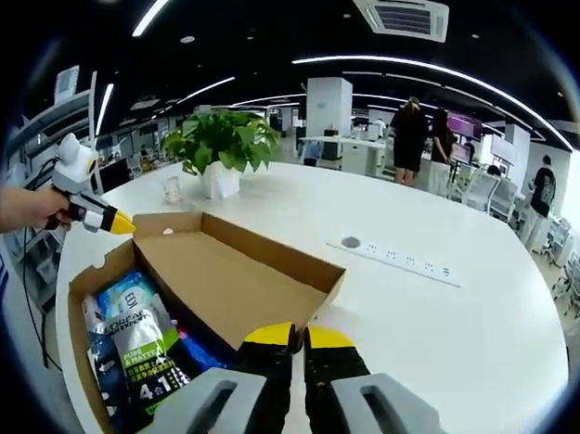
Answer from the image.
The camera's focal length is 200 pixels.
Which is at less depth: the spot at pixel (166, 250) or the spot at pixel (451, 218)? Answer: The spot at pixel (166, 250)
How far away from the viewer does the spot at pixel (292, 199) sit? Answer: 59.8 centimeters
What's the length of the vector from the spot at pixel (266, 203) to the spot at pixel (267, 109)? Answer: 603.6 centimeters
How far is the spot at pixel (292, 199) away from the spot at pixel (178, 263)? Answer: 41.6 centimeters
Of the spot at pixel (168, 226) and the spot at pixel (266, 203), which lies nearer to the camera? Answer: The spot at pixel (168, 226)
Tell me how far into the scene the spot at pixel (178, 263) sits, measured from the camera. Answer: 23.2 centimeters
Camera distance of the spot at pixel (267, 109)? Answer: 553.9 centimeters
